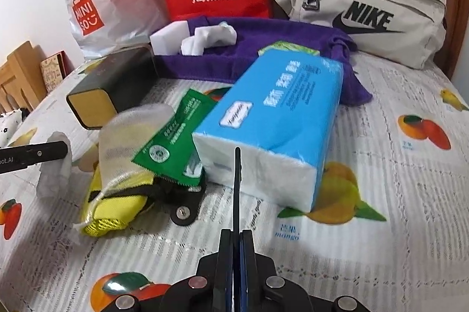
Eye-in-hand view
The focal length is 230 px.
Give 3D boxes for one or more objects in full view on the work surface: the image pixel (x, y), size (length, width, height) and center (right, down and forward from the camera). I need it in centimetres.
1. yellow black pouch: [101, 214], [10.1, 5.2, 3.2], [-7.4, 3.7, 16.5] cm
2. blue tissue pack: [280, 113], [13.9, 8.5, 6.0], [4.2, -3.3, 19.5] cm

